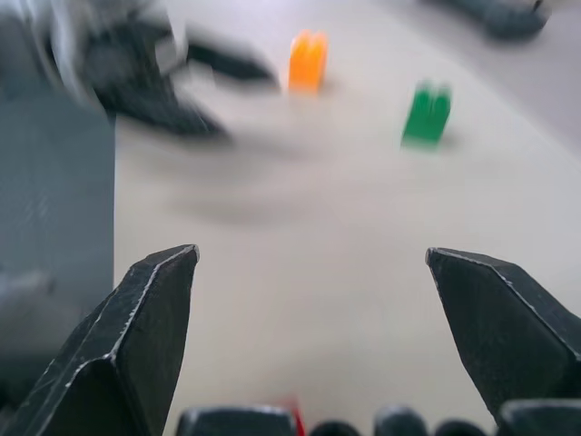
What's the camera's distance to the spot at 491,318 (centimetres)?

7.4 centimetres.

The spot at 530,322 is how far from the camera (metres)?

0.064 metres.

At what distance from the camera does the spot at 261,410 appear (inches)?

2.0 inches.

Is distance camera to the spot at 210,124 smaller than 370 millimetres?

Yes.

